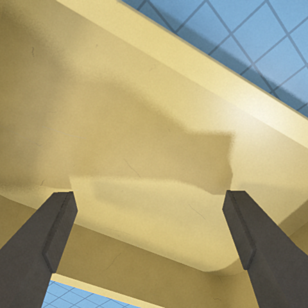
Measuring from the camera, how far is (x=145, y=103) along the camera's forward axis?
9.6 centimetres

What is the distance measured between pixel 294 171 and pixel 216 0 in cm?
8.5

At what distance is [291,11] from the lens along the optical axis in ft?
0.263

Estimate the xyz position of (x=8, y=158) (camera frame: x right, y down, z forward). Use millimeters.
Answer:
(-73, 2, 114)

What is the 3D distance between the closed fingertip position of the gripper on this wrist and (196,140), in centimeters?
3.6

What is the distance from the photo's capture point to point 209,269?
0.503 feet

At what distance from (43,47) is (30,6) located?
0.013 m

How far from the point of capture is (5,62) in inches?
3.56

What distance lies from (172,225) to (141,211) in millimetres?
21

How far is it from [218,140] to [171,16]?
2.13 inches

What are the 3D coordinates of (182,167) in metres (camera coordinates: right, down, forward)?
(0.014, 0.007, 0.112)

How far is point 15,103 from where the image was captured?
0.099m

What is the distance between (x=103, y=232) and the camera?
0.454 feet

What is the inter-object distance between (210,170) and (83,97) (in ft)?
0.224

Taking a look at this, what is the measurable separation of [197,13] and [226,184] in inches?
3.08

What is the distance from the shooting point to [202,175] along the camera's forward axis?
0.114m

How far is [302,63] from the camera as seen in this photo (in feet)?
0.291

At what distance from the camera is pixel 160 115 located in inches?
3.89

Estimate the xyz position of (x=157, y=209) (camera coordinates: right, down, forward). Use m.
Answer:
(0.002, 0.031, 0.127)
